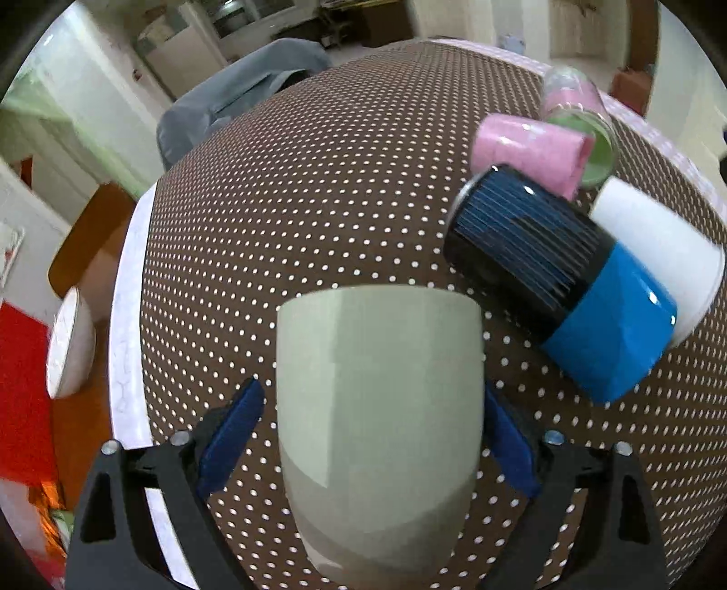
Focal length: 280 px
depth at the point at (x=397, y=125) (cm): 22.1
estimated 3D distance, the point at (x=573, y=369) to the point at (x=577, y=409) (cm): 3.2
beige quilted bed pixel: Not in the image
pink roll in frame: Yep
